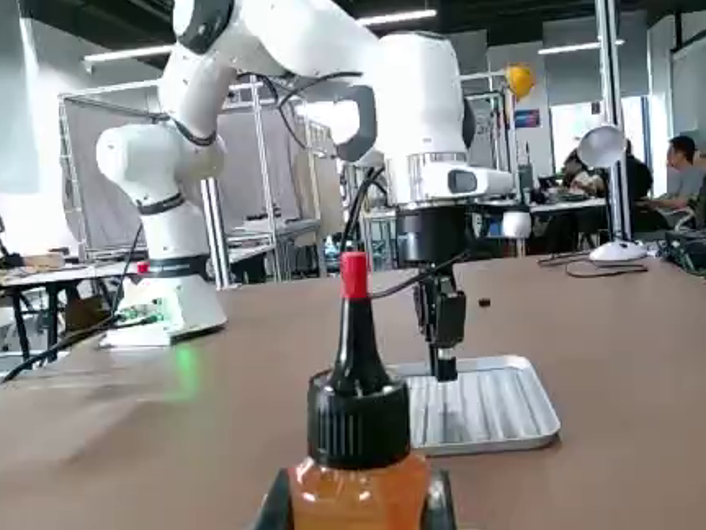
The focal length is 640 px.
Seen from the camera, the spot at (705, 277) lies at a depth of one thousand two hundred twelve millimetres.
In terms of distance to the camera, between the spot at (312, 56) and the oil bottle at (352, 498) the larger belongs to the spot at (312, 56).
The straight-line distance between the oil bottle at (352, 498) and the spot at (618, 342) is seven hundred eighty-nine millimetres.
From where the picture was taken, the spot at (411, 49) is about six hundred one millimetres away.
Relative to the camera, the spot at (468, 195) sits at a depth of five hundred fifty-six millimetres.
The distance from the camera to the spot at (476, 324) is one thousand thirty-two millimetres.
From the viewpoint of this photo, the spot at (647, 291) is one thousand one hundred twenty-six millimetres away.
